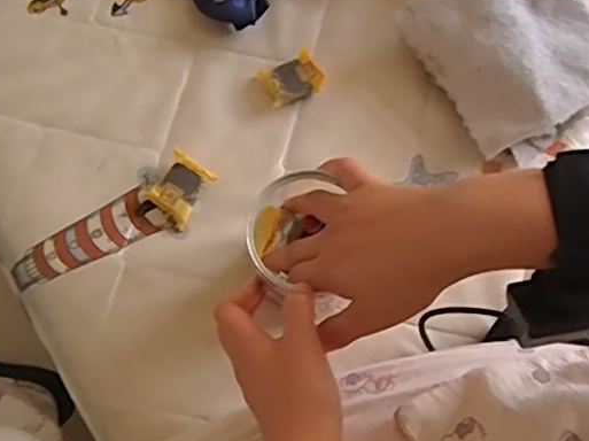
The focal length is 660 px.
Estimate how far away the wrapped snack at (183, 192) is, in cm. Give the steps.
Edge pixels: (201, 165), (161, 225)
Real size ~ 6.0 cm
Size in pixels = sqrt((201 - 161)**2 + (225 - 165)**2) = 72 px
Distance from the camera = focal length * real size / size in pixels = 660 * 6.0 / 72 = 55.0 cm
